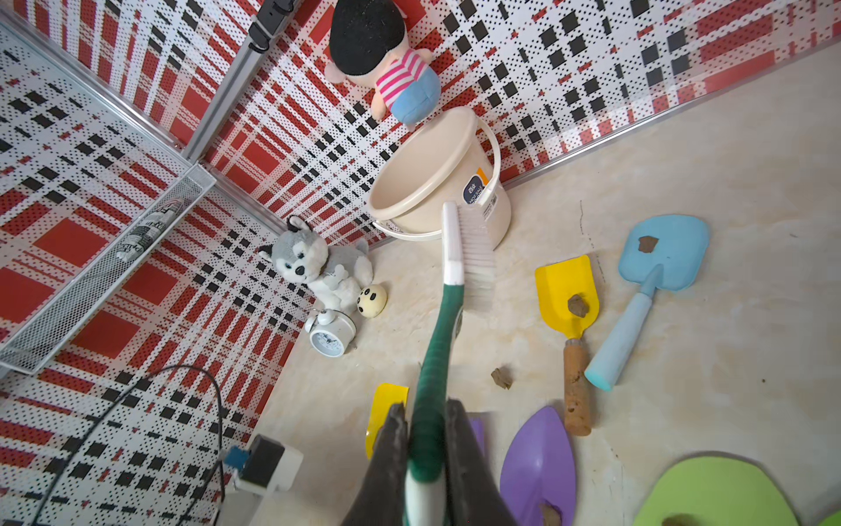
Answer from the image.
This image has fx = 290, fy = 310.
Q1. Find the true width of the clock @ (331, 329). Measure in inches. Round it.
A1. around 4 inches

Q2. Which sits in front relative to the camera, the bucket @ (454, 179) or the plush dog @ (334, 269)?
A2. the bucket

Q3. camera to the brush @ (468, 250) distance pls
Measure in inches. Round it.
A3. around 7 inches

